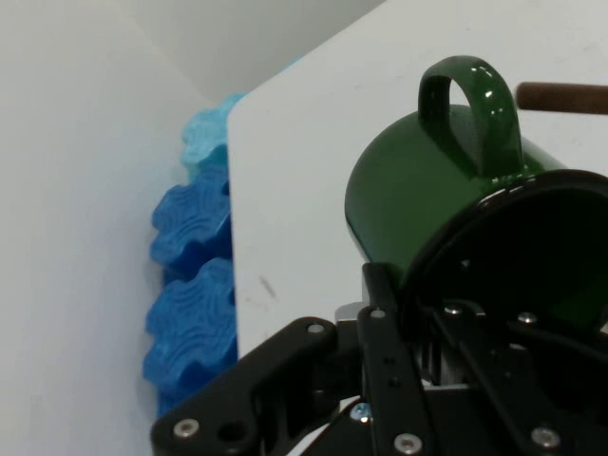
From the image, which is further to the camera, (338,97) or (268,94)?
(268,94)

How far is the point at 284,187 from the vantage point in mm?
529

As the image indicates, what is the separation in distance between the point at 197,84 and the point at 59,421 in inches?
26.74

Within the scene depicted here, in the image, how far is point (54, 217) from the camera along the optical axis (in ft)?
1.911

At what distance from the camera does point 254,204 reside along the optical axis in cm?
53.9

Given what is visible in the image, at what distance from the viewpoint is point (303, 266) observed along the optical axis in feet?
1.510

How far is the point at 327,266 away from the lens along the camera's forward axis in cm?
44.6

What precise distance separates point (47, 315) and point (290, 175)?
0.252 m

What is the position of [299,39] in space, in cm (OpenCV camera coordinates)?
(-0.8, -30.6, 93.9)

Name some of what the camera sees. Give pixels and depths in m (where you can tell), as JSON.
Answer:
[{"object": "wooden peg", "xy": [560, 97]}, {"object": "green mug", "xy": [417, 190], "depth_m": 0.186}]

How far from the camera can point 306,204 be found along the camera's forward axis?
500 mm

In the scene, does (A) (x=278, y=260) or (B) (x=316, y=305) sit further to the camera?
(A) (x=278, y=260)

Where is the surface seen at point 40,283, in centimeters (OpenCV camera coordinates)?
(-24.0, 5.1, 52.8)

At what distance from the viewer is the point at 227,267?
0.553 m

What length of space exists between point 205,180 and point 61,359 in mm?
244

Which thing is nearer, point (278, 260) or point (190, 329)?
point (278, 260)

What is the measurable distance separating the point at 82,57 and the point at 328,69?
1.178 feet

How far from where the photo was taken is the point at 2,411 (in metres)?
0.439
